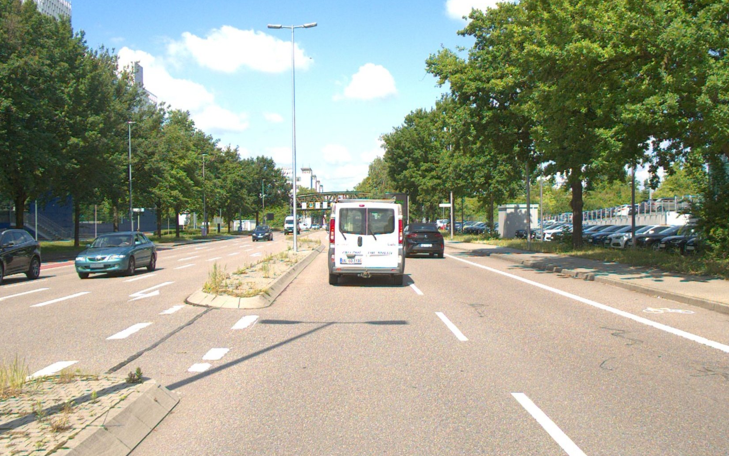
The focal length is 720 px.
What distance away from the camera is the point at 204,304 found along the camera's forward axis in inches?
513

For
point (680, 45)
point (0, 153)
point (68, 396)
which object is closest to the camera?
point (68, 396)

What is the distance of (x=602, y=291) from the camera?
16.6 meters

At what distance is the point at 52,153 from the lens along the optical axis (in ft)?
151

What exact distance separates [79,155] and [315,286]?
37.7m

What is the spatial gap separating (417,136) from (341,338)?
60756 millimetres

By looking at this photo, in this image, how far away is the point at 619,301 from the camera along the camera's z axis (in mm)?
14503

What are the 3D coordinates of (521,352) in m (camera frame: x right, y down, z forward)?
(1.89, 1.42, 8.61)

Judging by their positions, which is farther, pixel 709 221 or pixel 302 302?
pixel 709 221

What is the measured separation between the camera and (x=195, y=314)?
467 inches

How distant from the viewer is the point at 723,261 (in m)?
19.5

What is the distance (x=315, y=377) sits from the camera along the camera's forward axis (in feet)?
23.0

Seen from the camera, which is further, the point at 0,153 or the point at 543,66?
the point at 0,153

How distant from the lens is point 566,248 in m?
32.2

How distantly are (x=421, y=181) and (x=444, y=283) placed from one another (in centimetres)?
5046

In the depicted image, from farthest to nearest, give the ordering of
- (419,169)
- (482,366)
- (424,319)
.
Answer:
(419,169) → (424,319) → (482,366)

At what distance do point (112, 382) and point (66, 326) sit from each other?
5.70 m

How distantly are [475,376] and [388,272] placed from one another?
366 inches

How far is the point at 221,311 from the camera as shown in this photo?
1210 cm

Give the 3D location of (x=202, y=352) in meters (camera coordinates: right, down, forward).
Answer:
(-1.91, 1.41, 8.48)

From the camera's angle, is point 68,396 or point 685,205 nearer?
point 68,396

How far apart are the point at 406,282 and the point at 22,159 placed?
2885cm

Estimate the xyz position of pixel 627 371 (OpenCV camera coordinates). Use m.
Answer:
(2.78, 1.44, 7.55)
